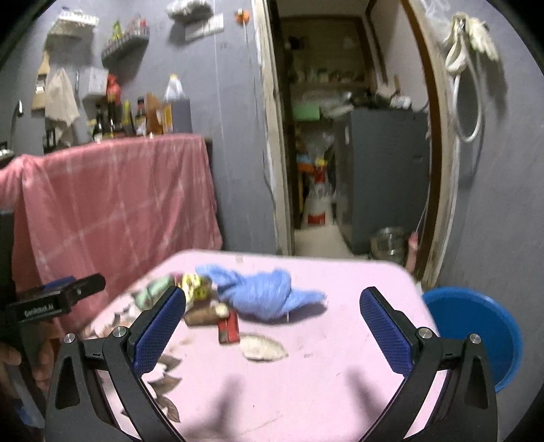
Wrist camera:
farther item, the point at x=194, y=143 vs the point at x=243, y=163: the point at x=243, y=163
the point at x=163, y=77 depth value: 62.3 centimetres
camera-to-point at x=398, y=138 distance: 89.5 centimetres
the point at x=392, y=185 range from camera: 99.3 centimetres
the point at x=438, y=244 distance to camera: 70.8 centimetres
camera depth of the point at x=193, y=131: 70.1 centimetres
